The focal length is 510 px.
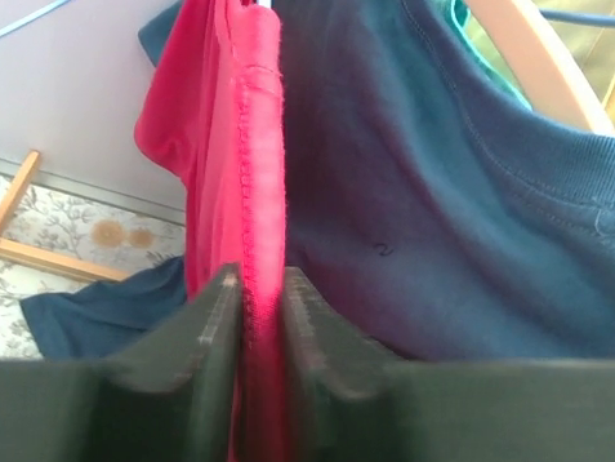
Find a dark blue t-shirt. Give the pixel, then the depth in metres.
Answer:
(442,199), 0.187 metres

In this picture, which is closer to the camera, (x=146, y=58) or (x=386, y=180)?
(x=386, y=180)

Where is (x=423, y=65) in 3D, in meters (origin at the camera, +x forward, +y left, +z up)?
(0.204, -0.046, 0.066)

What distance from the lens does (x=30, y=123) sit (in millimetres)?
569

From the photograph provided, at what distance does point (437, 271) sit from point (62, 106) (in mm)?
501

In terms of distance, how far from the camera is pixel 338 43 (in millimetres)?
260

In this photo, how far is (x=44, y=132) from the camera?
57.9 cm

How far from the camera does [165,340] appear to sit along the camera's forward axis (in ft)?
0.290

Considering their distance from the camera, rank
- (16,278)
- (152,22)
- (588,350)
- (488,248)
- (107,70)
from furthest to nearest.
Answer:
(16,278), (107,70), (152,22), (488,248), (588,350)

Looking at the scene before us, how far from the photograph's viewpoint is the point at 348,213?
24.8 centimetres

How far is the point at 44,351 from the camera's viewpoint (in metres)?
0.516

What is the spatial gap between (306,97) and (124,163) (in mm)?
386

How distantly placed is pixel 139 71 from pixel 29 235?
24.9 cm

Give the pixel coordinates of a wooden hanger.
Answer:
(507, 18)

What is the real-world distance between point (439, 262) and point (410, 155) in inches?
1.70

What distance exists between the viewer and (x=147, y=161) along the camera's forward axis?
60.5 centimetres

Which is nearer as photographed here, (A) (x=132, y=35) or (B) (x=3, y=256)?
(A) (x=132, y=35)

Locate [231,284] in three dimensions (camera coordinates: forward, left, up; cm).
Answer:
(12.3, 1.9, -1.3)

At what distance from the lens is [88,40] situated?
18.48 inches
